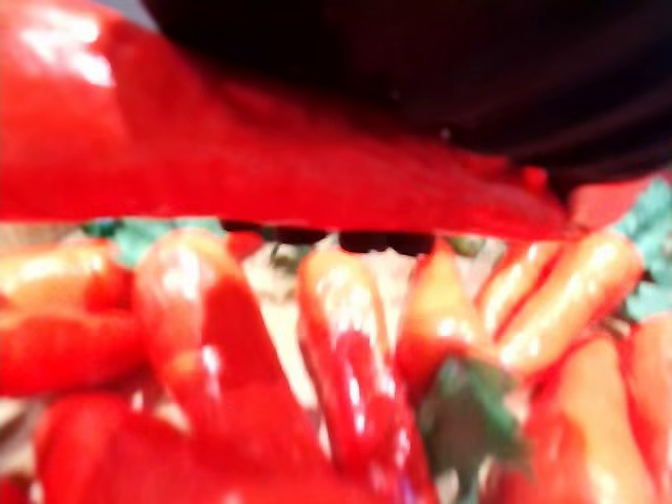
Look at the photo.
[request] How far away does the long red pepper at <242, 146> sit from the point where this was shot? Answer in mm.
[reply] roughly 41 mm
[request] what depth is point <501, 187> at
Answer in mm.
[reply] roughly 63 mm
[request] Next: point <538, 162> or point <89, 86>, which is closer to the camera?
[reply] point <89, 86>
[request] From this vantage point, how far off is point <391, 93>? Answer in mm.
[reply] roughly 48 mm
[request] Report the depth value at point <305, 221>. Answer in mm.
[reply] roughly 53 mm
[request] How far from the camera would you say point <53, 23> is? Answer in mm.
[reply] roughly 33 mm
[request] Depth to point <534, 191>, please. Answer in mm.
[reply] roughly 68 mm
